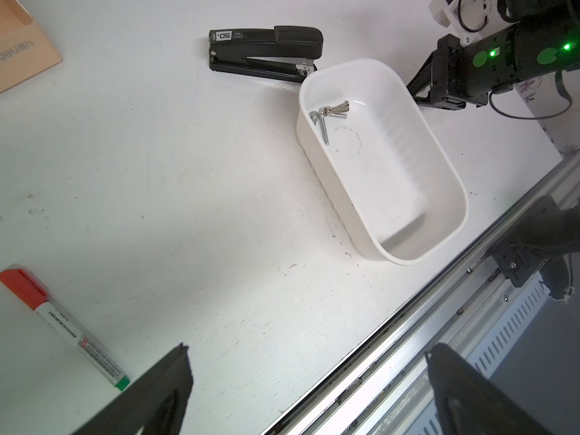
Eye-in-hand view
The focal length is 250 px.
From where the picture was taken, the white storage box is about 0.326 metres away.
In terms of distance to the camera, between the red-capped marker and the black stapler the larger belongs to the black stapler.
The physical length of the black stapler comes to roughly 0.145 metres.
